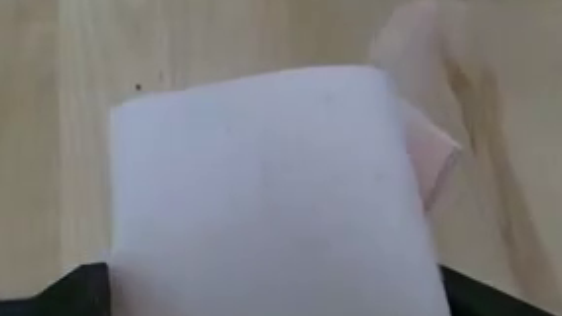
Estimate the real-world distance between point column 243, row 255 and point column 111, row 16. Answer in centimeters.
18.3 cm.
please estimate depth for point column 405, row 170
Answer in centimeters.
10.8 cm.
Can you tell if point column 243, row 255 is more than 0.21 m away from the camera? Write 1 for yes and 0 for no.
0
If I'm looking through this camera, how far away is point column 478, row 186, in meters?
0.205 m.
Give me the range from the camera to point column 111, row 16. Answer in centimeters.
25.5 cm.
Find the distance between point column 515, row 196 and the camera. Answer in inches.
8.0 in.
